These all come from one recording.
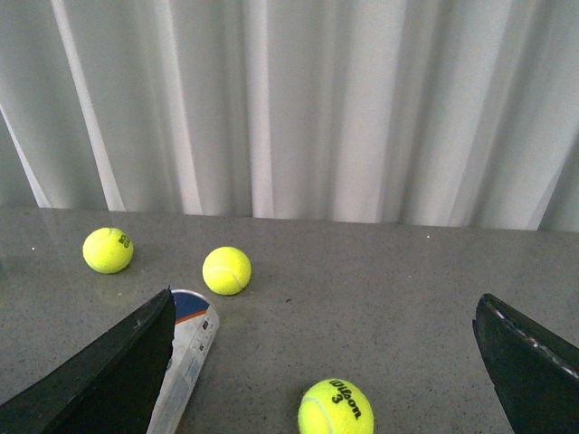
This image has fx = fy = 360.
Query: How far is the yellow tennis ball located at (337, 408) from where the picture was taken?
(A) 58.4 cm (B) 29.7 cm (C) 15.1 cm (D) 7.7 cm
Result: B
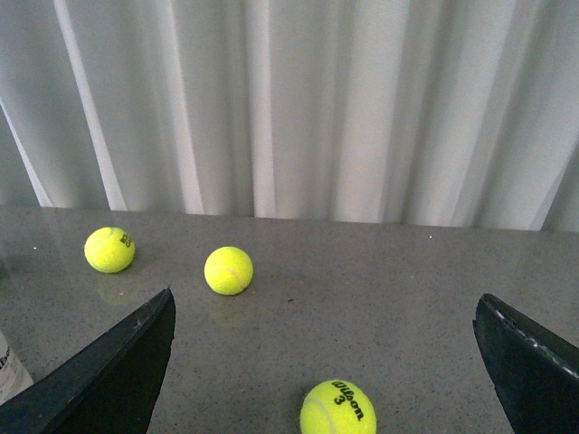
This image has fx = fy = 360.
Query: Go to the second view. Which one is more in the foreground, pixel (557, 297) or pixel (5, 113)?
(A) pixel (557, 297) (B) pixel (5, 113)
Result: A
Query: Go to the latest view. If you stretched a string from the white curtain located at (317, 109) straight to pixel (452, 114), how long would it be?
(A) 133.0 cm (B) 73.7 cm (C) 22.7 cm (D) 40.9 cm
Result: C
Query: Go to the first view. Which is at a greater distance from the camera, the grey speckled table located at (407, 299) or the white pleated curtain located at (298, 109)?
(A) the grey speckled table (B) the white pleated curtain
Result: B
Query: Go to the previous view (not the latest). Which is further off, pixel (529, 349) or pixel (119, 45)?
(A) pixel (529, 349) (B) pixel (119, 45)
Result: B
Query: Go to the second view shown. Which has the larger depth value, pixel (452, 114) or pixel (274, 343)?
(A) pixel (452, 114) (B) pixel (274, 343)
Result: A
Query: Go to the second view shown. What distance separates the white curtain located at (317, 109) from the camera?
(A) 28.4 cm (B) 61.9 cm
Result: B
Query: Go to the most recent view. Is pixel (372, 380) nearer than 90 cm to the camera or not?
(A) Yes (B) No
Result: A
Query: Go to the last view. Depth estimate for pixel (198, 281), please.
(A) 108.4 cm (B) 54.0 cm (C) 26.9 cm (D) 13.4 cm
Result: B
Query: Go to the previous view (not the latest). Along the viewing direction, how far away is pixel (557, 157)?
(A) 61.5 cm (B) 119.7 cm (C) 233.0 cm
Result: A
